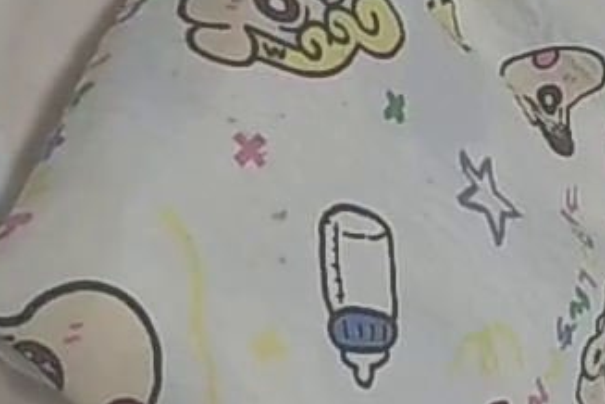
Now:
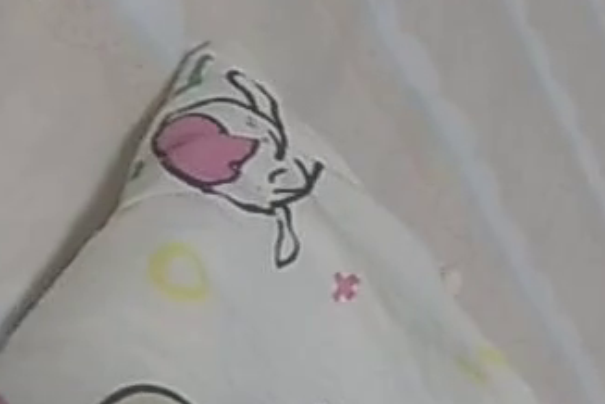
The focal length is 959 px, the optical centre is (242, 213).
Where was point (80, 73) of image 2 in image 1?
out of view
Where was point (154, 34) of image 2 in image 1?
out of view
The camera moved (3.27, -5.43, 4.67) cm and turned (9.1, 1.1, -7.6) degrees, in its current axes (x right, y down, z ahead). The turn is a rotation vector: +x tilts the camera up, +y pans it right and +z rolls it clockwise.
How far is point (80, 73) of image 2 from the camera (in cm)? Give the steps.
Same point in image 1: out of view, so can't triangulate
Estimated depth ≈ 19.4 cm
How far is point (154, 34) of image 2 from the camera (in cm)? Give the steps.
Same point in image 1: out of view, so can't triangulate
Estimated depth ≈ 21.1 cm
